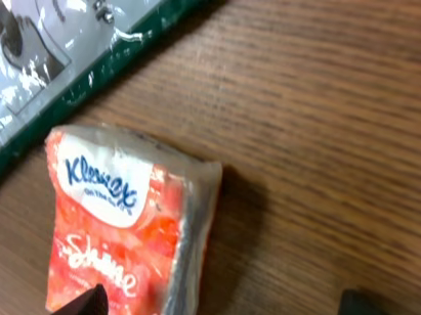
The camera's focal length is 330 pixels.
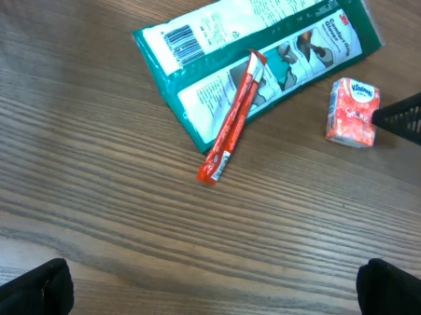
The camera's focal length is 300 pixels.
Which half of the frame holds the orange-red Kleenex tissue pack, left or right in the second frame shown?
right
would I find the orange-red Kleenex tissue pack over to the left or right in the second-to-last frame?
left
